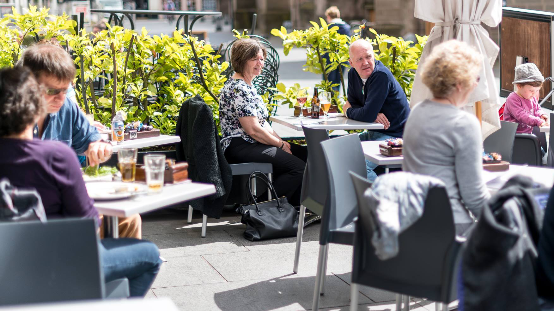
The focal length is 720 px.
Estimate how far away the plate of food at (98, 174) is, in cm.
385.0
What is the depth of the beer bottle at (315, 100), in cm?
650.8
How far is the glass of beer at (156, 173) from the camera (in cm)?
349.8
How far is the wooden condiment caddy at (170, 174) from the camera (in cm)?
375.8
